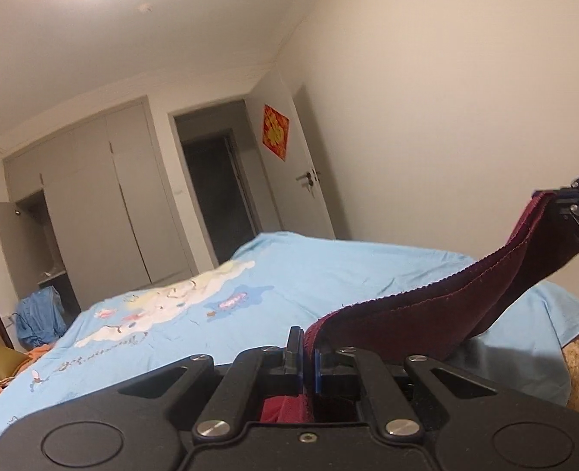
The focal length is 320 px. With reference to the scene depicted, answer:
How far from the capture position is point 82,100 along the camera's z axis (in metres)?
2.60

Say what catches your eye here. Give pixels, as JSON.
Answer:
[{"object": "blue bedsheet", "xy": [202, 306]}]

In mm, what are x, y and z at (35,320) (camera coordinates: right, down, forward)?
(-2183, 663, 2030)

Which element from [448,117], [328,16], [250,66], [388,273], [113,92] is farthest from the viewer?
[250,66]

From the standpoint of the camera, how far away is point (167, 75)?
9.638 feet

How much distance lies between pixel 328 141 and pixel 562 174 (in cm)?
209.9

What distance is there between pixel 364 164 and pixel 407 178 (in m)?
0.48

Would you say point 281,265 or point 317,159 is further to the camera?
point 317,159

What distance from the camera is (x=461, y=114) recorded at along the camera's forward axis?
1.51m

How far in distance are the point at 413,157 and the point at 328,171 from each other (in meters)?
1.16

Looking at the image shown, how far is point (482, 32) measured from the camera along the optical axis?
3.787 feet

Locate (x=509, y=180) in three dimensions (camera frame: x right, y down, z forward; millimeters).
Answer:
(1130, -308, 1367)

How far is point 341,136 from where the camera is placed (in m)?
2.67

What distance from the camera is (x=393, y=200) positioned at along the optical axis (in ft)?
7.63

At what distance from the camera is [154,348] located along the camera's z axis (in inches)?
34.34

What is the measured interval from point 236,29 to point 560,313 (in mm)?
3303

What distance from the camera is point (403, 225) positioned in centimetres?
231.6

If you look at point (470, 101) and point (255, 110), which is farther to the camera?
point (255, 110)
